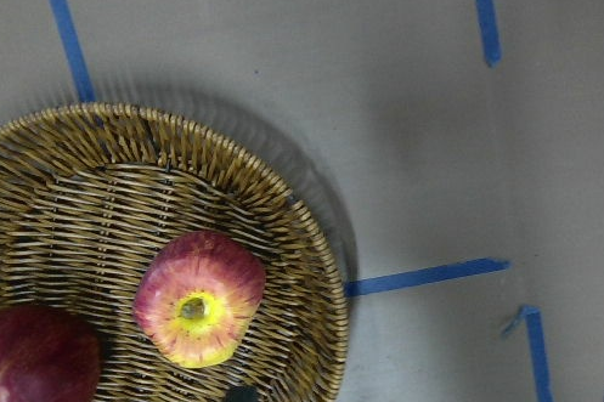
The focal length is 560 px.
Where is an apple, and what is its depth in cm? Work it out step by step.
Position in the image: (201, 290)
Endpoints: (162, 353), (236, 242)
Apparent span = √((236 - 162)² + (353 - 242)²) = 133 px
Physical span ≈ 6.7 cm
Depth = focal length × physical span / apparent span = 560 × 6.7 / 133 = 28.2 cm
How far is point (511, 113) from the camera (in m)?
0.332
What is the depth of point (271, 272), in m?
0.350
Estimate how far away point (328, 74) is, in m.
0.328
